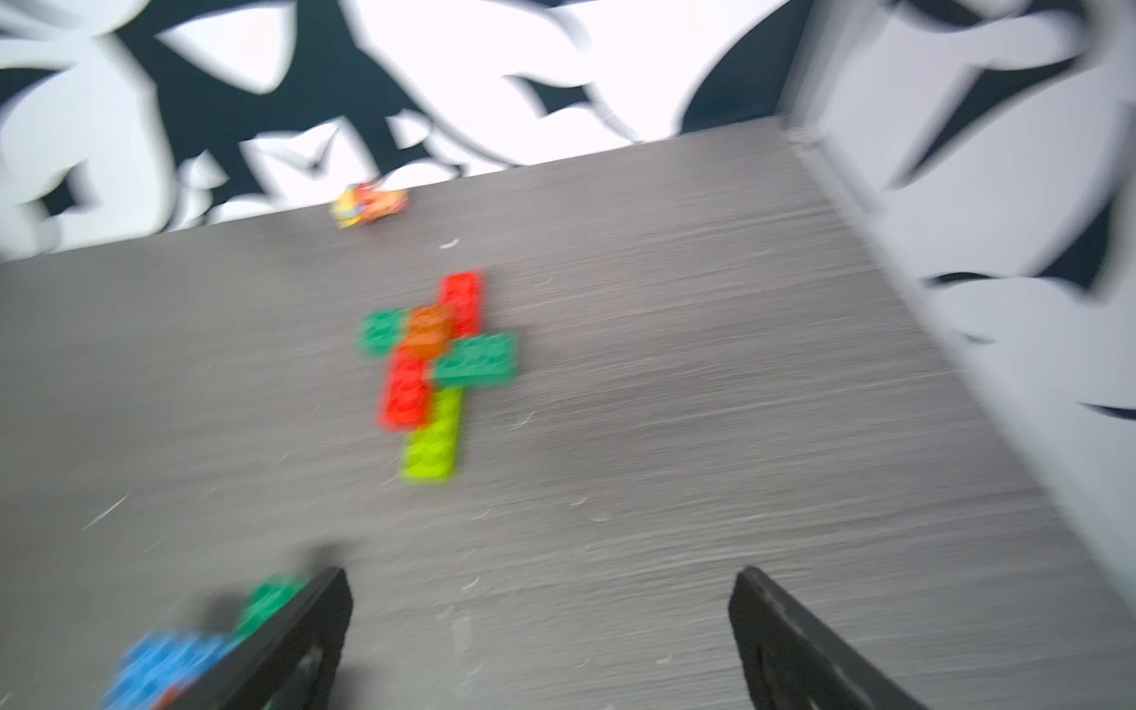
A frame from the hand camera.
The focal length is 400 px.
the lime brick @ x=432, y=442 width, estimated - 3 centimetres
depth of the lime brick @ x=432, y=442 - 29 centimetres
